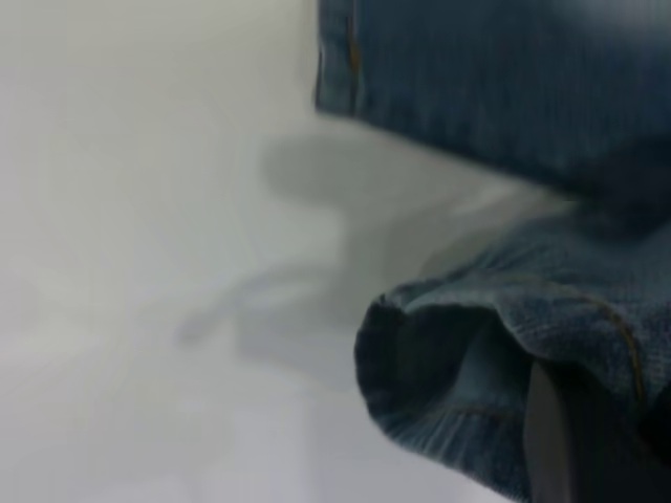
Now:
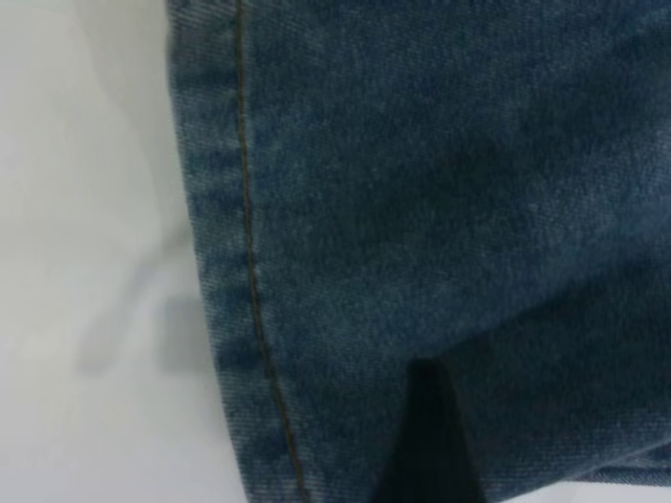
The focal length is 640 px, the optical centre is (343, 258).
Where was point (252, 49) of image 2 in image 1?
out of view
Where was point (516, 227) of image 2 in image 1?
out of view
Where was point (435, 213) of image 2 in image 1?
out of view
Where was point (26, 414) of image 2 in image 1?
[248, 43]
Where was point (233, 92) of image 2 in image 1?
out of view
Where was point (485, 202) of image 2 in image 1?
out of view
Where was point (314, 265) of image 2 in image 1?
out of view
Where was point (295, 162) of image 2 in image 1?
out of view
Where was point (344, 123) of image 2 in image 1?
out of view
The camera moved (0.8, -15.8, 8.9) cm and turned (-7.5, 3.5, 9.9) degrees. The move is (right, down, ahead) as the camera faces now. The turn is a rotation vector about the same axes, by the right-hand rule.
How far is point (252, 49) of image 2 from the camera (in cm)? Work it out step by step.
In image 1: out of view, so can't triangulate
Depth ≈ 15.9 cm
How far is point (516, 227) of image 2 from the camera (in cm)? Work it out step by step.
In image 1: out of view, so can't triangulate
Depth ≈ 15.1 cm
